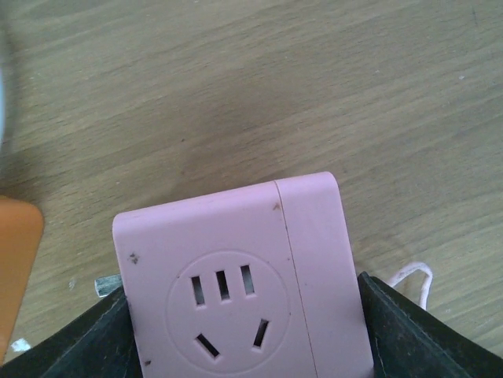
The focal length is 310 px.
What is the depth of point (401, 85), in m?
0.144
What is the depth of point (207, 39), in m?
0.139
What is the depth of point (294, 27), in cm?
14.1
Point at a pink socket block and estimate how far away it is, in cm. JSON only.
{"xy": [240, 276], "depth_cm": 7.6}
